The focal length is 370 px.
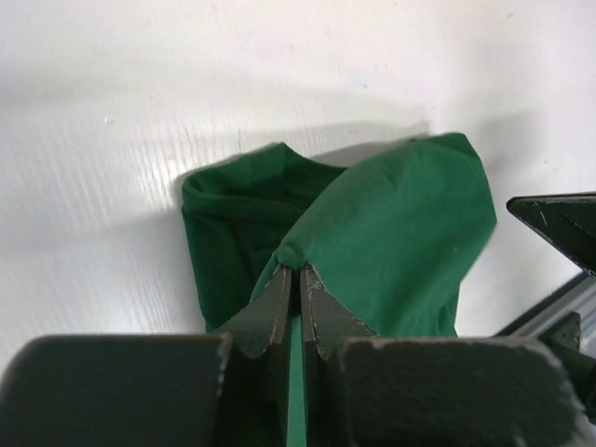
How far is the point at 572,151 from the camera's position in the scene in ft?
1.495

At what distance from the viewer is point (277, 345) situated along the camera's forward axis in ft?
0.233

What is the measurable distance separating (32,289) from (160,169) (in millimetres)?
95

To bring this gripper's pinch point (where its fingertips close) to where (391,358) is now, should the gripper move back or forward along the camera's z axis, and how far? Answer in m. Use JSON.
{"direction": "back", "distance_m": 0.119}

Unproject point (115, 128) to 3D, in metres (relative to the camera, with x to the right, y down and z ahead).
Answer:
(-0.100, -0.060, 0.202)

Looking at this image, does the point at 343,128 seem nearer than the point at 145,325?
No

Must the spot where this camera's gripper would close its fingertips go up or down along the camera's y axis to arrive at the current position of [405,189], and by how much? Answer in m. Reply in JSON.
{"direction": "up", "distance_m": 0.045}

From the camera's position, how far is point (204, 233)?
0.747 feet

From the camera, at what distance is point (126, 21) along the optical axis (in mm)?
195

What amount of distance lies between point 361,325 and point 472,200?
226mm

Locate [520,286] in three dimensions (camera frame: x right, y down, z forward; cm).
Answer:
(28.3, 6.5, 44.2)

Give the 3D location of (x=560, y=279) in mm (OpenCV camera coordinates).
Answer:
(377, 64, 498)

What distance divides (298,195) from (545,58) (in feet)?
1.164

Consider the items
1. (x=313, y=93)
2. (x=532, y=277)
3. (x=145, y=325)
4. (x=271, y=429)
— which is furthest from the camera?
(x=532, y=277)

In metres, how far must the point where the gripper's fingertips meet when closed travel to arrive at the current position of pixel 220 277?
0.096

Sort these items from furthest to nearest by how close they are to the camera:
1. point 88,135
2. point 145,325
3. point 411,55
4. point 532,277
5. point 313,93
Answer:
point 532,277 → point 411,55 → point 313,93 → point 145,325 → point 88,135

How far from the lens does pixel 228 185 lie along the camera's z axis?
0.762ft

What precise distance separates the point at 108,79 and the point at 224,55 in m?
0.070

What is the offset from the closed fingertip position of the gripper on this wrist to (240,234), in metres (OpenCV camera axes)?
(-0.033, -0.017, 0.088)

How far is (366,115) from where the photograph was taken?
28.3 cm

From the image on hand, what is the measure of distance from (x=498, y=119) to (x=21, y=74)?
396 mm

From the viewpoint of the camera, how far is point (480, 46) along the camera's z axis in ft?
1.102

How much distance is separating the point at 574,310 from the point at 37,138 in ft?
2.151

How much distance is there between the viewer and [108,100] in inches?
7.78

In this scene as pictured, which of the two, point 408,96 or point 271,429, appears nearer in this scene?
point 271,429

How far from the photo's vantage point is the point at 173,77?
212 mm

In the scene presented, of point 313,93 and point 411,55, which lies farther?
point 411,55
